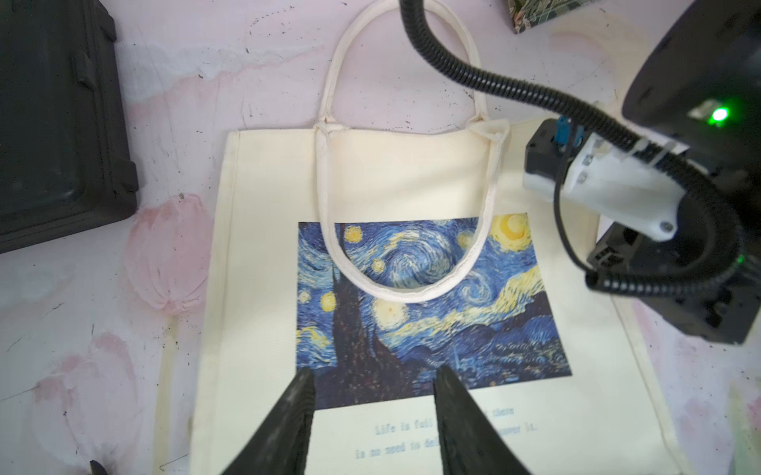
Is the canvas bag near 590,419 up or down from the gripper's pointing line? down
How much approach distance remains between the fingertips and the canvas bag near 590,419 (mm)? 83
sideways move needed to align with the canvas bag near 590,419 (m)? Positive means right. +0.198
